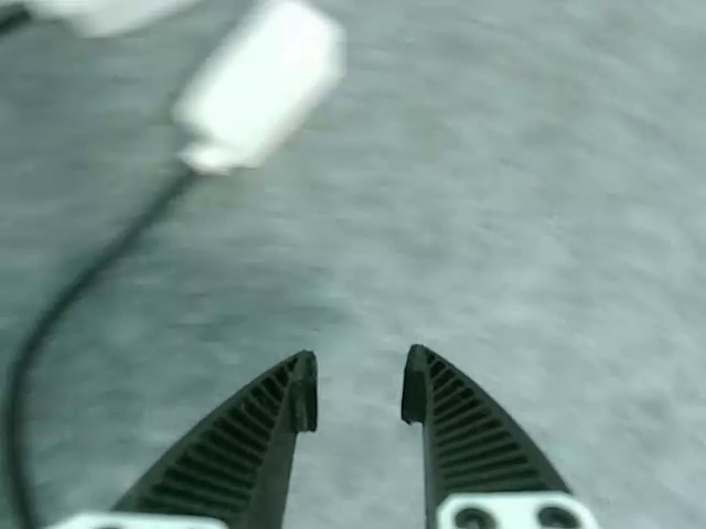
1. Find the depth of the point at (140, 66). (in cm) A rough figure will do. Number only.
17
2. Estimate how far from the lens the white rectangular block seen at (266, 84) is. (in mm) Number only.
168
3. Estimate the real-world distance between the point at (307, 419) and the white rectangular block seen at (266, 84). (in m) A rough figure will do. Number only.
0.11
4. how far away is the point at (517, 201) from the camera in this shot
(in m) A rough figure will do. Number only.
0.17
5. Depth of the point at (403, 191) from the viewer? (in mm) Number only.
173
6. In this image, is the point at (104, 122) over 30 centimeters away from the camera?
No
